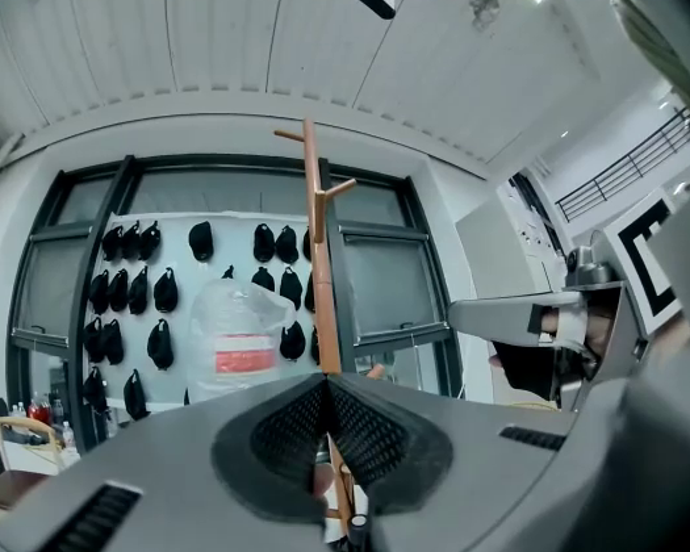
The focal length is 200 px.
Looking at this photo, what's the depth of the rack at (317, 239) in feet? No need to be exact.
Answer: 1 foot.
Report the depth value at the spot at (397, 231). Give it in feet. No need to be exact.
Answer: 5 feet.
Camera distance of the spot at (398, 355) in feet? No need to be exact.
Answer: 4 feet.
